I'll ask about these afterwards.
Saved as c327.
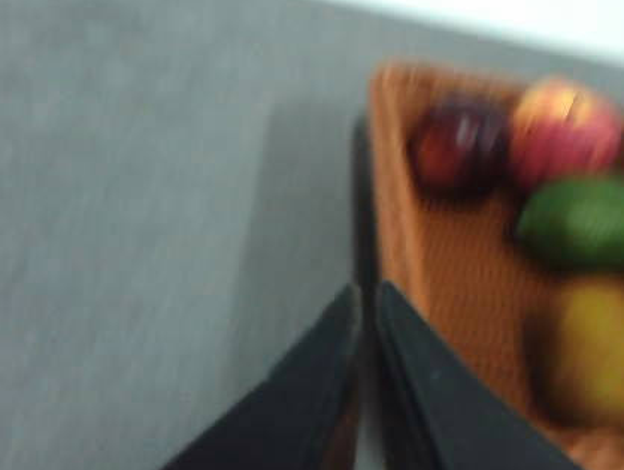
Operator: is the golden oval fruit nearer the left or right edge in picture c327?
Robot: right
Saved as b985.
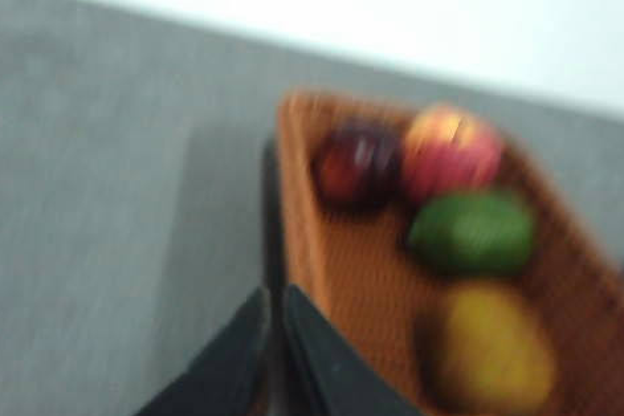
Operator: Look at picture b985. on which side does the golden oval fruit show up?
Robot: right
